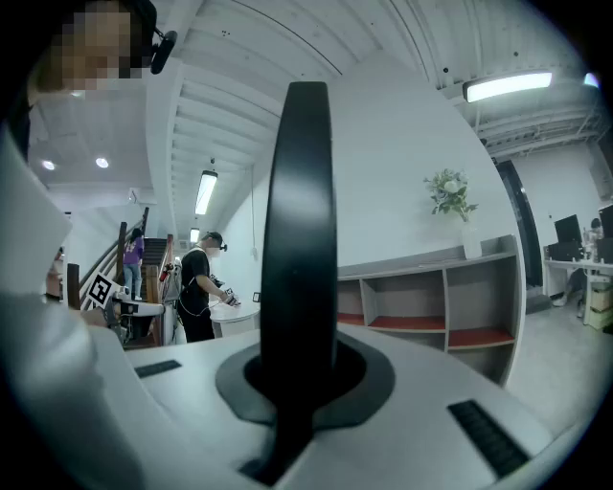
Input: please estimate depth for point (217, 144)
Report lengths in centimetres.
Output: 143.0
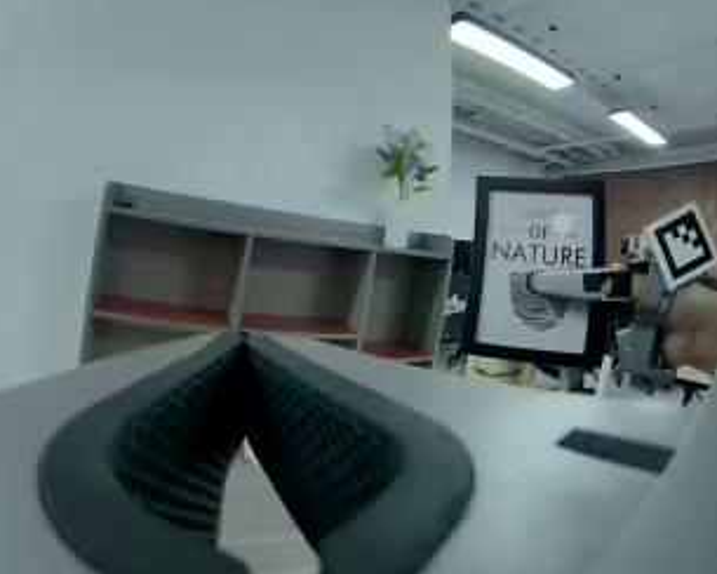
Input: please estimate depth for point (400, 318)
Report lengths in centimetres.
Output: 115.9
